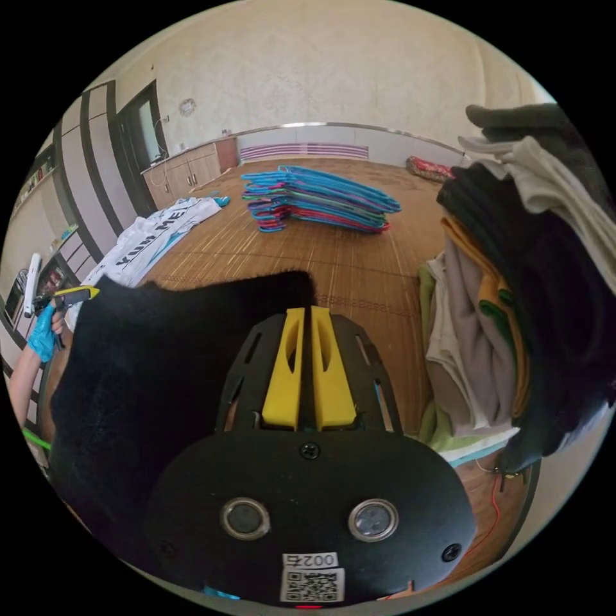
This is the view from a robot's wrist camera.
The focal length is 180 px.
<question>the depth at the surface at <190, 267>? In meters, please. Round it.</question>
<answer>~0.35 m.</answer>
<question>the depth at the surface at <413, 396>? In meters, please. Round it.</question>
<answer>~0.19 m.</answer>
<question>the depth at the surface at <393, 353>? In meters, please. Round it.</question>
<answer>~0.23 m.</answer>
